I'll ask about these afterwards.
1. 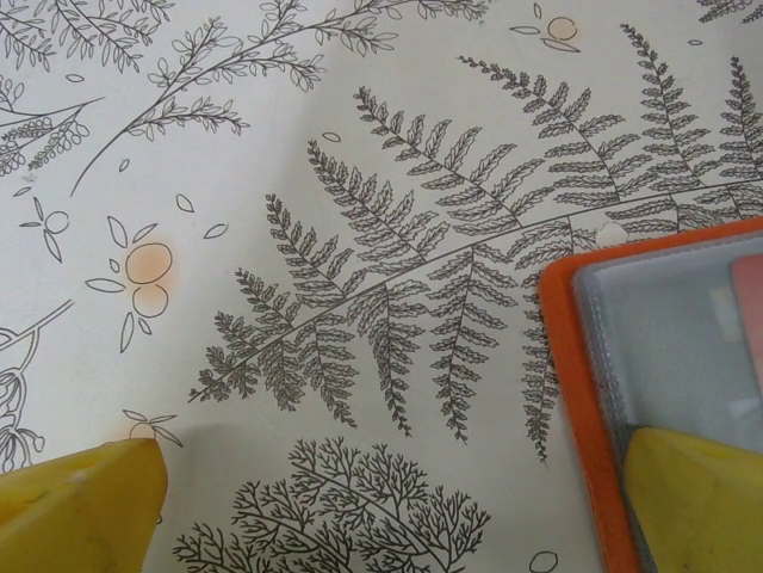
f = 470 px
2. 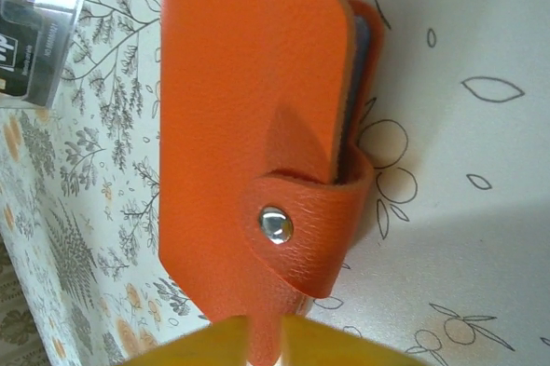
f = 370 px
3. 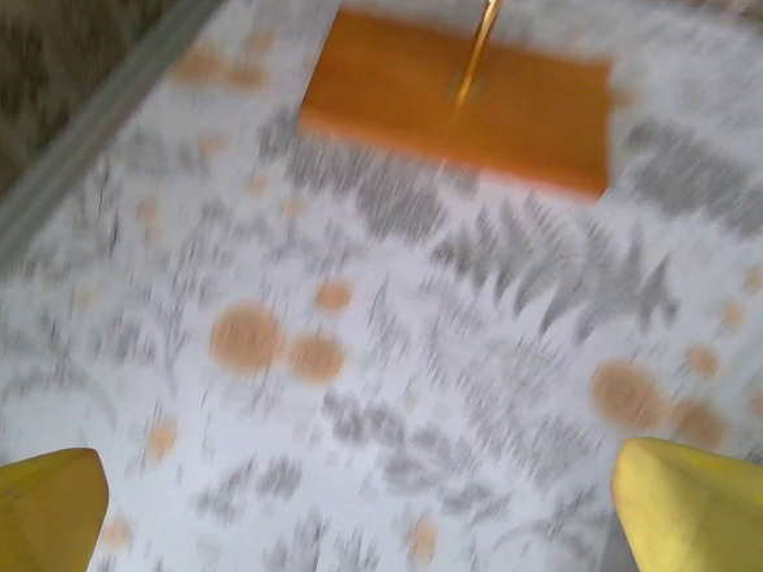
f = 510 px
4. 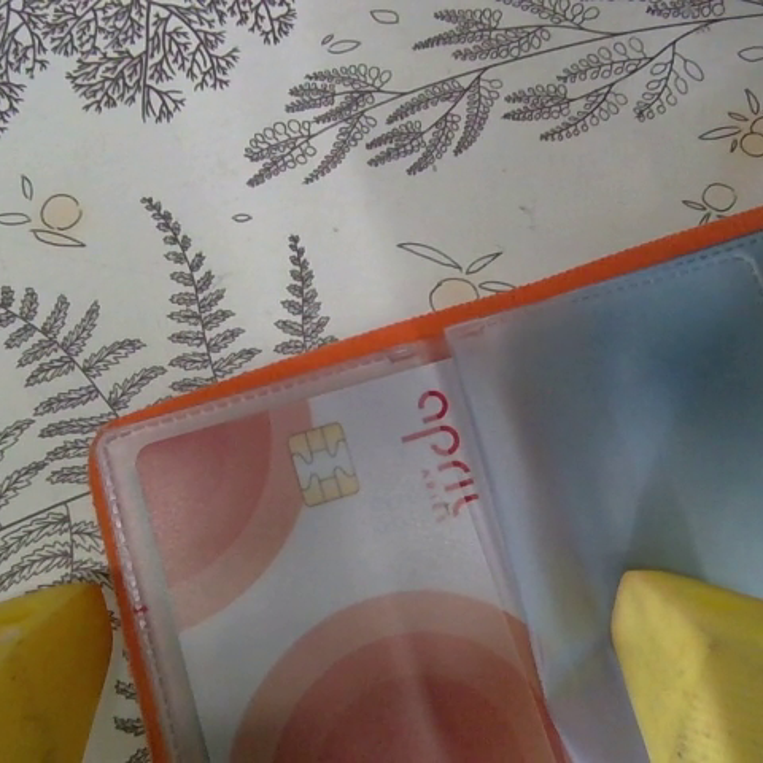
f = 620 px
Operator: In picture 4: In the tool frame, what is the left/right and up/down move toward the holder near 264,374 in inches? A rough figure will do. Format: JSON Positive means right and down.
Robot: {"right_in": -1, "down_in": -1}
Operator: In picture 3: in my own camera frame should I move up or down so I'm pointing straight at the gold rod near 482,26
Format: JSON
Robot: {"value": "up"}
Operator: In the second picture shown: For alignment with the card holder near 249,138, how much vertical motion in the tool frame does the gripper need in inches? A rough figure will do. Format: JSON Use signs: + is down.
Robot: {"down_in": -2}
